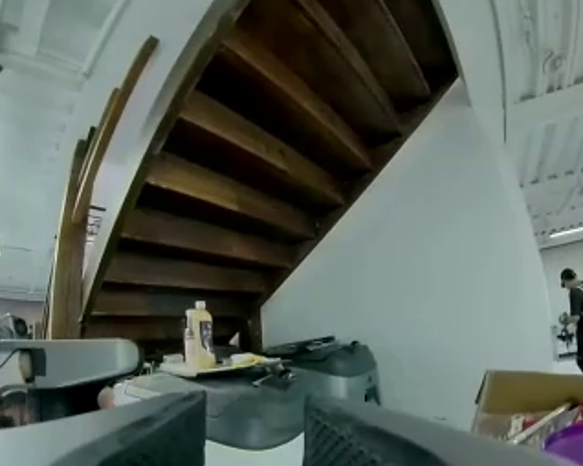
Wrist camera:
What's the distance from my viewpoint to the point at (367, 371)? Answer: 1.22 m
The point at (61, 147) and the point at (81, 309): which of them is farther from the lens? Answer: the point at (61, 147)
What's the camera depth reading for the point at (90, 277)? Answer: 1.14 m
